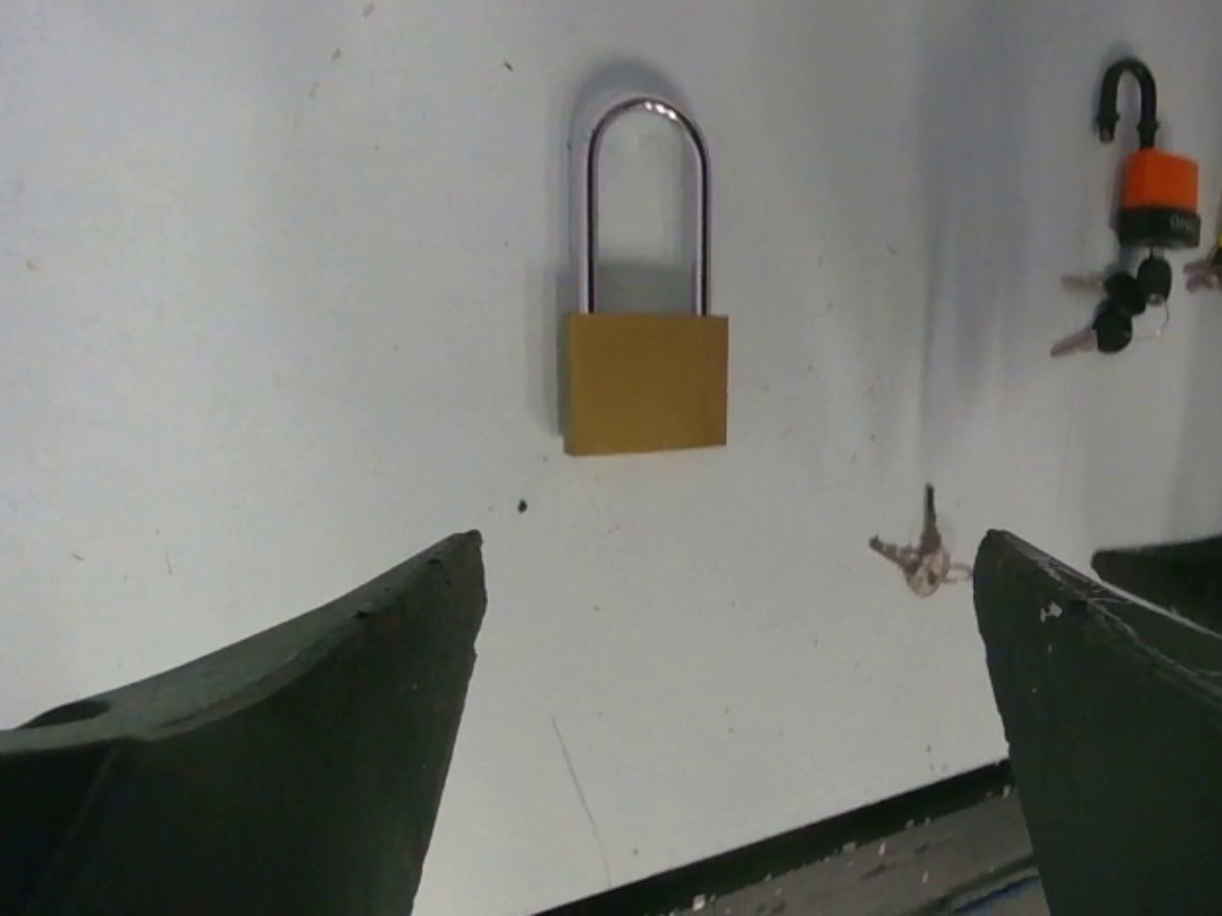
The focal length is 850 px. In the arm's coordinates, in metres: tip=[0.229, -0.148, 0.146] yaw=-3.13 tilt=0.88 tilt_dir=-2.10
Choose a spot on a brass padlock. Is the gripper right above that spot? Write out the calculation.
Brass padlock: at (646, 358)
Going straight down, the gripper lands at: (498, 447)
Gap right in the picture ≈ 0.044 m
Gap up in the picture ≈ 0.026 m
Picture right, in the arm's axes = (cos(yaw), sin(yaw)) = (cos(-3.13), sin(-3.13)) = (-1.000, -0.012)
Picture up, in the arm's axes = (-sin(yaw), cos(yaw)) = (0.012, -1.000)
Move = gap right × picture right + gap up × picture up = 0.044 × (-1.000, -0.012) + 0.026 × (0.012, -1.000) = (-0.044, -0.027) m
New position = tip + move = (0.229, -0.148) + (-0.044, -0.027) = (0.185, -0.175) m
Length of the move = √((-0.044)² + (-0.027)²) = 0.052 m
Lined up (within 0.02 m)? 0.052 ≥ 0.02, so no
